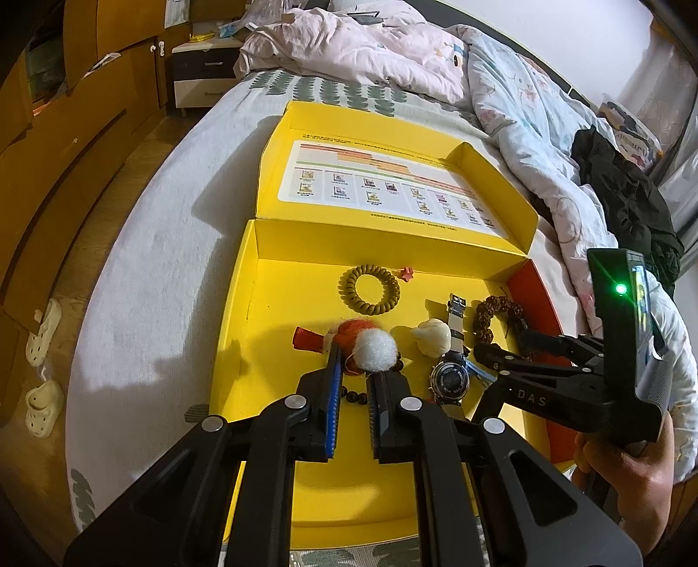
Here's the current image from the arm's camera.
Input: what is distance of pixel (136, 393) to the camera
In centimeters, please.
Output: 16.1
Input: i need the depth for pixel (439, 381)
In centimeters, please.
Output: 21.6
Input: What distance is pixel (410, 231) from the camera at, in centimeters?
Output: 25.9
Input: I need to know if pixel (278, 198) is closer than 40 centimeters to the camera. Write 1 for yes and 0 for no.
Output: 1
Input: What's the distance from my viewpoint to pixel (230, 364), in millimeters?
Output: 174
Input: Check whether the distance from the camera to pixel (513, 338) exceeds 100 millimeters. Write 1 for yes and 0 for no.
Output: 1
